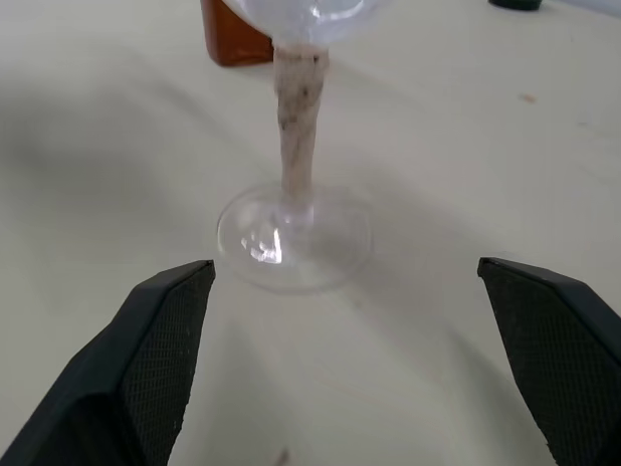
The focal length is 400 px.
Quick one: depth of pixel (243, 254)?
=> 16.9 cm
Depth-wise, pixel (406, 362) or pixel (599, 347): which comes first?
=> Pixel (599, 347)
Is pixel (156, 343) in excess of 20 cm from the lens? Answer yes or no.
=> No
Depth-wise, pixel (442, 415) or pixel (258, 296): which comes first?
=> Pixel (442, 415)
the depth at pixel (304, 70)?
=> 11.0 cm
